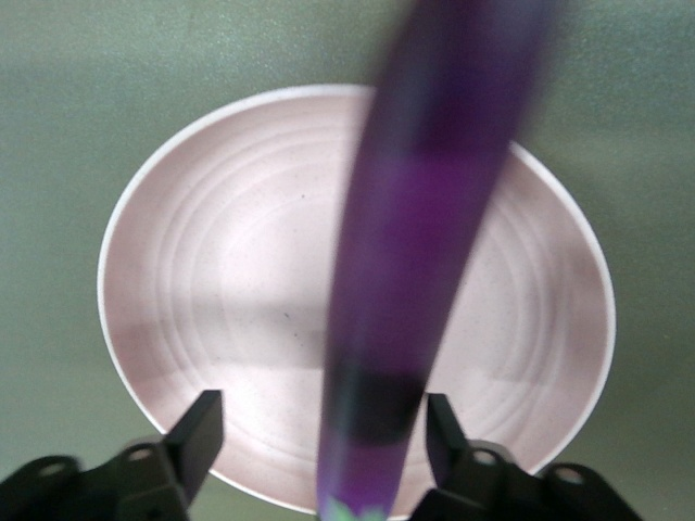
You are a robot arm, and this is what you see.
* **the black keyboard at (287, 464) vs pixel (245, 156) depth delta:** not in view
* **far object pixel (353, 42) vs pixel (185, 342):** pixel (185, 342)
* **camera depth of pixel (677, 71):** 133 millimeters
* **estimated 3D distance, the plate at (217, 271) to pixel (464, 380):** 120 millimeters
